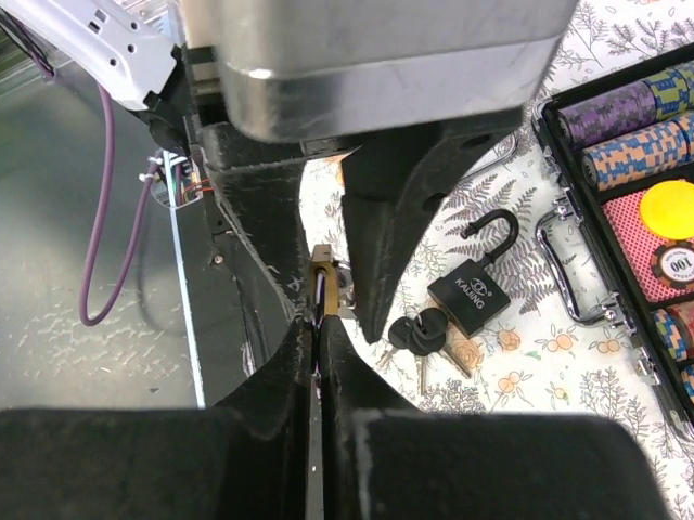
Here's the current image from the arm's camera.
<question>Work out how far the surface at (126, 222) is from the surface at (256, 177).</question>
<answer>About 0.512m apart.</answer>
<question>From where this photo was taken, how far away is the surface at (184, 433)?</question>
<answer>Roughly 0.032m.</answer>
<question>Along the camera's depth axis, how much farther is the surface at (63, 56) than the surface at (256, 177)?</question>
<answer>It's 0.559m farther away.</answer>
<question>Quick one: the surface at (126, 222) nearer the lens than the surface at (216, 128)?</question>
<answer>no</answer>
